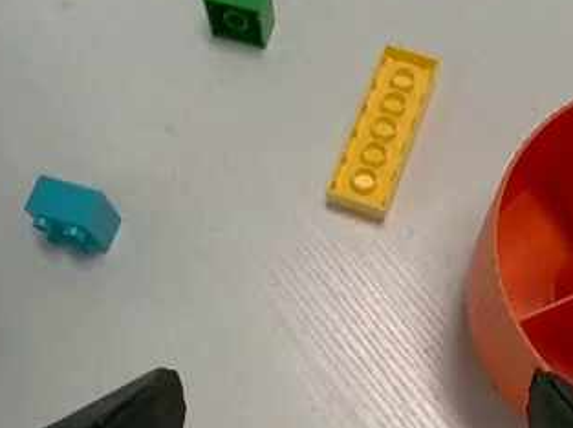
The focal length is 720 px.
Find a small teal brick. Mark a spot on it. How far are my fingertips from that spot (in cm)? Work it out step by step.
Where the fingertips would meet: at (354, 388), depth: about 14.9 cm
Small teal brick: at (77, 216), depth: about 32.9 cm
Ahead = object depth - fingertip depth = 32.9 - 14.9 = 18.0 cm
Right of the fingertips: about -13.5 cm
Down from the fingertips: about -5.9 cm
Straight-line distance = sqrt(ahead^2 + right^2 + down^2) = sqrt(18.0^2 + (-13.5)^2 + (-5.9)^2) = 23.3 cm
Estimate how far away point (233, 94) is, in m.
0.39
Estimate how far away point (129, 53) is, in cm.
39.3
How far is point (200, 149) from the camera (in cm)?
37.8
